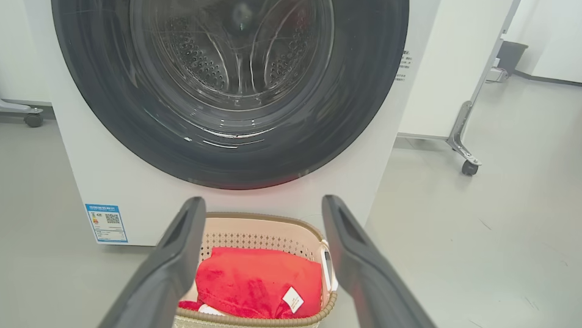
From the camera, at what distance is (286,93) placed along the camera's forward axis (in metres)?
0.51

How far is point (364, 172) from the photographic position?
570 millimetres

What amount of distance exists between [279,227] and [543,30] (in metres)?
3.49

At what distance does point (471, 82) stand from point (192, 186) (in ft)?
3.66

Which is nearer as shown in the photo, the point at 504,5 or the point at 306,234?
the point at 306,234

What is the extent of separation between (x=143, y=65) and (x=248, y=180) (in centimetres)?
25.3

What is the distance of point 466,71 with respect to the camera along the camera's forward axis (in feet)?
3.77

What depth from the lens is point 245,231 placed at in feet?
1.87

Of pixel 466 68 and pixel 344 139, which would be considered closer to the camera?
pixel 344 139

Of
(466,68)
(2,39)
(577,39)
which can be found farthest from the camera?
(577,39)

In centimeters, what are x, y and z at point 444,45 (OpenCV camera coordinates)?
(53.6, -41.4, 109.7)

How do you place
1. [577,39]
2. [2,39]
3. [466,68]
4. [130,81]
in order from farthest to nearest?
[577,39] → [466,68] → [2,39] → [130,81]

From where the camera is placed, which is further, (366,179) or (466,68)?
(466,68)

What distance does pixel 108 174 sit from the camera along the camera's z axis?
538 mm

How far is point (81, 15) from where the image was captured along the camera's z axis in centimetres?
38.9

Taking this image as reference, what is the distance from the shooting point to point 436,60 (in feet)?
3.67

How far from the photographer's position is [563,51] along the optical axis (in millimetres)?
2860

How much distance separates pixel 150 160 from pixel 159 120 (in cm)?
7.6

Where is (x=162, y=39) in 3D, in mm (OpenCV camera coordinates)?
(-201, -197, 454)

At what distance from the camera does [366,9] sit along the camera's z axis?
1.380ft

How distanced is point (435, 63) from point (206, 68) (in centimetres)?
92.9

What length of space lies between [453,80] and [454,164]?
34.3cm

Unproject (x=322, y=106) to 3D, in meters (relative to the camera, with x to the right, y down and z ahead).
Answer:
(0.051, -0.093, 0.498)
